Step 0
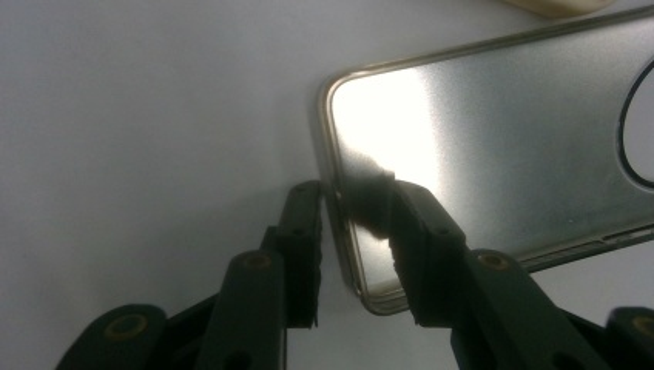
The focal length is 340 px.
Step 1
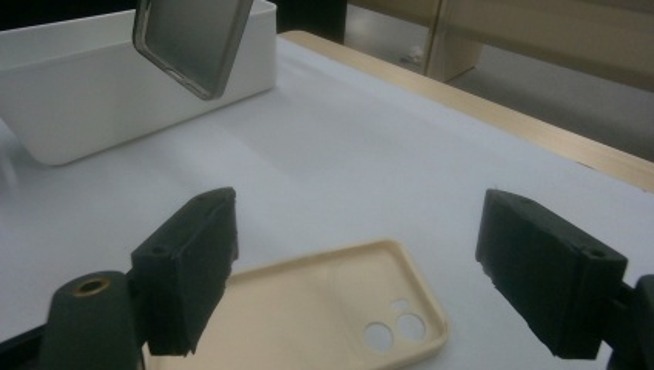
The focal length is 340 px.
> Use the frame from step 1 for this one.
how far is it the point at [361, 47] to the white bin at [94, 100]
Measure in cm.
224.9
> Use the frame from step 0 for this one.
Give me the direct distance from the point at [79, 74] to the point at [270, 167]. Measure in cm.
5.7
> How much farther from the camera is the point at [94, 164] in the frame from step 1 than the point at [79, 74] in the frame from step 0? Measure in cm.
22.4
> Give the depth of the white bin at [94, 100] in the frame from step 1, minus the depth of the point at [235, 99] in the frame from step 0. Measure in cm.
19.7
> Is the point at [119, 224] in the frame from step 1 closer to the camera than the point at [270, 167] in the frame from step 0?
no
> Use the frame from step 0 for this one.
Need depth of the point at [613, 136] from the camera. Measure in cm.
12.3
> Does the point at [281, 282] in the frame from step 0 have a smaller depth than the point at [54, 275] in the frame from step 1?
yes
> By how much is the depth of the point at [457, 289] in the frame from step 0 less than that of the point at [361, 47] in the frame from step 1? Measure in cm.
224.9
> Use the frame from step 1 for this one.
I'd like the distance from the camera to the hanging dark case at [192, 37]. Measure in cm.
21.7
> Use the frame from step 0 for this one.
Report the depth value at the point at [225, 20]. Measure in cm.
9.2
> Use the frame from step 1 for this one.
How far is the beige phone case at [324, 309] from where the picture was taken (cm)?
21.0
